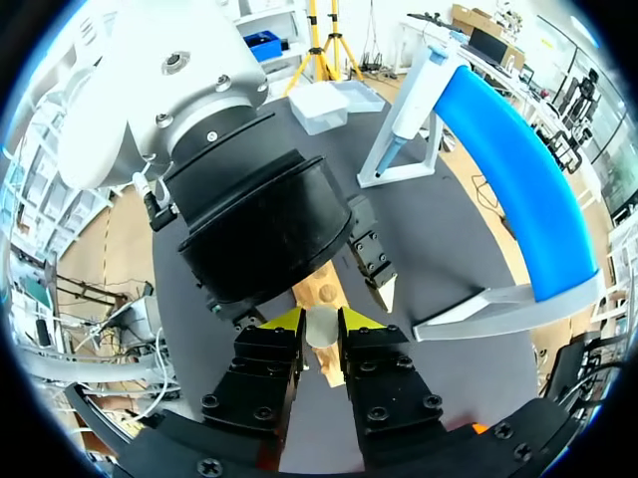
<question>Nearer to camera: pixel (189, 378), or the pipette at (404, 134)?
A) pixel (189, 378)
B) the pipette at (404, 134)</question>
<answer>B)</answer>
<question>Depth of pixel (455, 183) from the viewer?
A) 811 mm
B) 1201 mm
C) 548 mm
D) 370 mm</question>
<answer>D)</answer>
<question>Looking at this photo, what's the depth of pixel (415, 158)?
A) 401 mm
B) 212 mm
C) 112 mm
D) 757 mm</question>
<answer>A)</answer>
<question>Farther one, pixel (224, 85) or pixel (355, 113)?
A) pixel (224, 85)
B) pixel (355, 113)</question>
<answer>B)</answer>
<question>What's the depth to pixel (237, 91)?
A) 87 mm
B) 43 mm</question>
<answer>A)</answer>
